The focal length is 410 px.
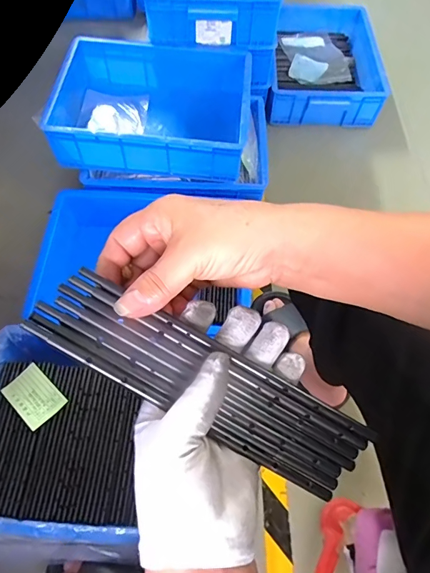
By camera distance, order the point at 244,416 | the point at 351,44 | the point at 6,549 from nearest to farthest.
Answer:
the point at 244,416 < the point at 6,549 < the point at 351,44

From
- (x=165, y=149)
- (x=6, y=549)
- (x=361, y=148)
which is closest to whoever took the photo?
(x=6, y=549)

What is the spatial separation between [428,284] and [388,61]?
7.303ft

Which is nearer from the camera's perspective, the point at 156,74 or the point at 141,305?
the point at 141,305

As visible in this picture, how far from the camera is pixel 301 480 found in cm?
26.6

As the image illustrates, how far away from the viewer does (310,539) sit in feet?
2.14

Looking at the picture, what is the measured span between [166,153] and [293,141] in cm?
48.3

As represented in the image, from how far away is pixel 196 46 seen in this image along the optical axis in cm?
95.2

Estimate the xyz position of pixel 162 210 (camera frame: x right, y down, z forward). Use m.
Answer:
(-0.034, -0.049, 0.263)

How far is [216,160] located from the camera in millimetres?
831

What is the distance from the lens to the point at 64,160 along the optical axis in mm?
866

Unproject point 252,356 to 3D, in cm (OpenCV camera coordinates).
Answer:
(2.5, 4.7, 27.2)

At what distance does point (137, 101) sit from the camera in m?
0.96

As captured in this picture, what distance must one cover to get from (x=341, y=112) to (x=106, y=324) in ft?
3.42

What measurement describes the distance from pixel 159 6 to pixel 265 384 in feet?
3.06

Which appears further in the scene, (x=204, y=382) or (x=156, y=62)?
(x=156, y=62)

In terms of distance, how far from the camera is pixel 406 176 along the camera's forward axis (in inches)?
44.90

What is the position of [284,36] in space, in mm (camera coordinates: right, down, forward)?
(223, -800, 1296)

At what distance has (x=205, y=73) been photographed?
983mm

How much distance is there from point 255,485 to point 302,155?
1.08 m

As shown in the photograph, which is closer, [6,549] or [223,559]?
[223,559]

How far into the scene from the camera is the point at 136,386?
0.25 meters
